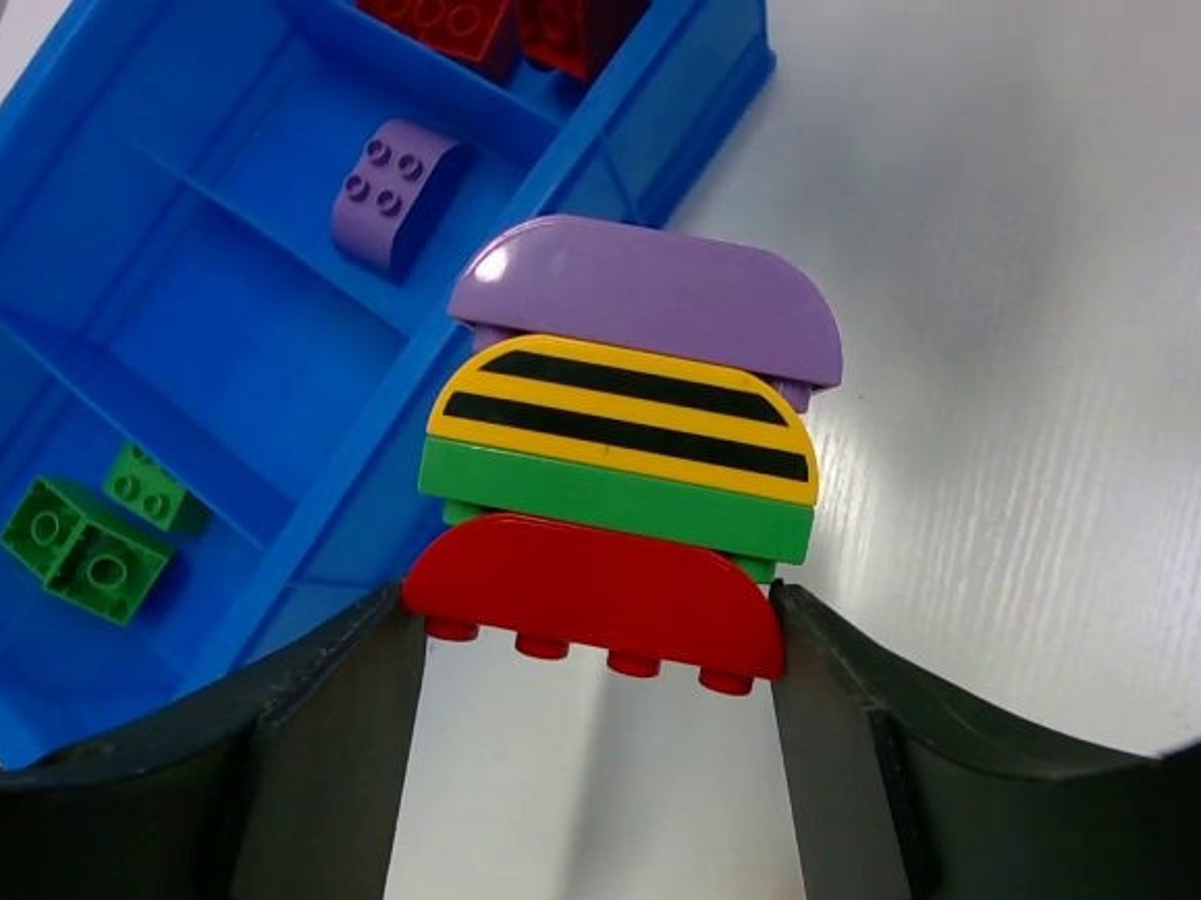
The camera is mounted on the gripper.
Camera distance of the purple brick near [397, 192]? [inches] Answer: 12.2 in
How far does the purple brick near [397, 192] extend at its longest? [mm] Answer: 57 mm
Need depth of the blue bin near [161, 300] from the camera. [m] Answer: 0.350 m
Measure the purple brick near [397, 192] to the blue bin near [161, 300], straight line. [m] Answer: 0.126 m
